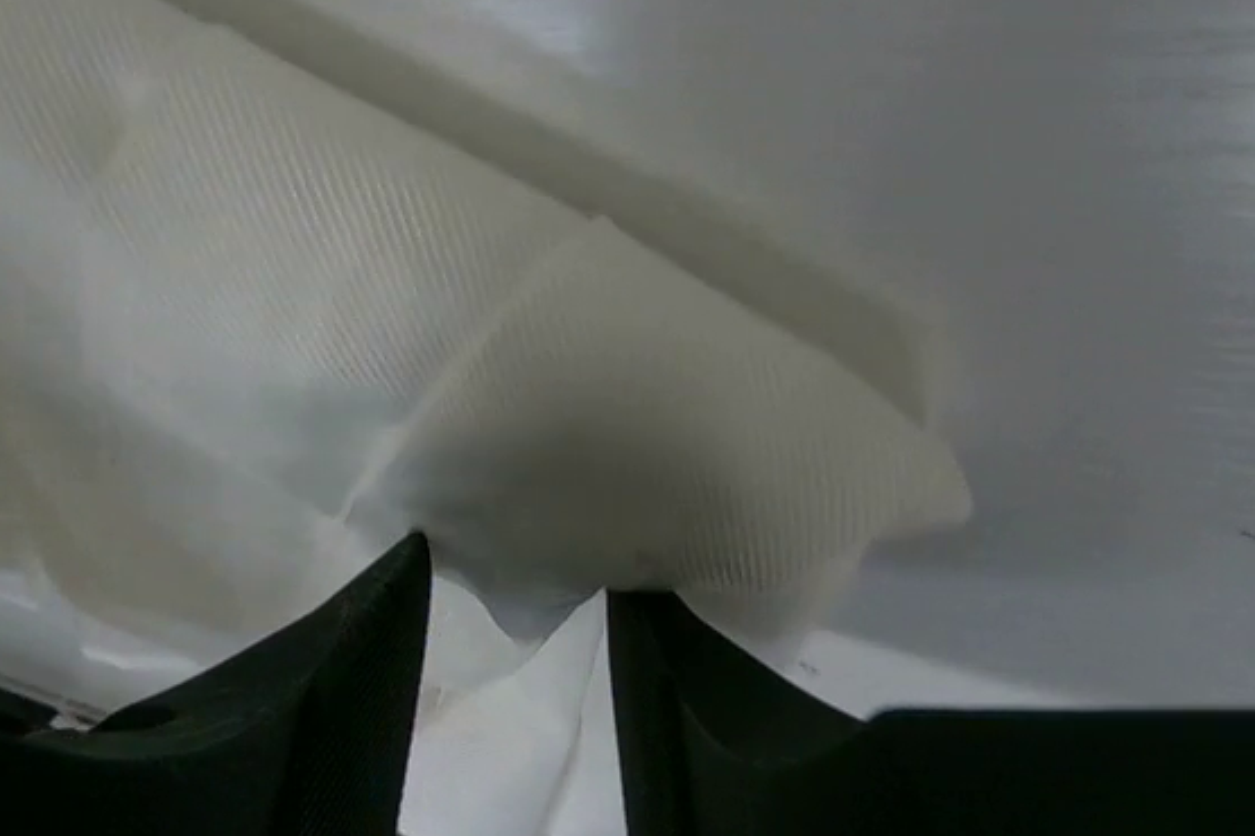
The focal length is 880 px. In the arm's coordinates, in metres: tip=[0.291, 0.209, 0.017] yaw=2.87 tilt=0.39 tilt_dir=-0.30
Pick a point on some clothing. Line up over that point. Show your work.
Clothing: pixel (670, 405)
Going straight down, the gripper lands at: (514, 561)
Gap right in the picture ≈ 0.023 m
Gap up in the picture ≈ 0.045 m
Picture right, in the arm's axes = (cos(yaw), sin(yaw)) = (cos(2.87), sin(2.87)) = (-0.963, 0.268)
Picture up, in the arm's axes = (-sin(yaw), cos(yaw)) = (-0.268, -0.963)
Move = gap right * picture right + gap up * picture up = 0.023 * (-0.963, 0.268) + 0.045 * (-0.268, -0.963) = (-0.034, -0.037) m
Goal = tip + move = (0.291, 0.209) + (-0.034, -0.037) = (0.257, 0.172) m
Length of the move = sqrt((-0.034)^2 + (-0.037)^2) = 0.050 m
Lined up to begin with (within 0.02 m)? 0.050 >= 0.02, so no
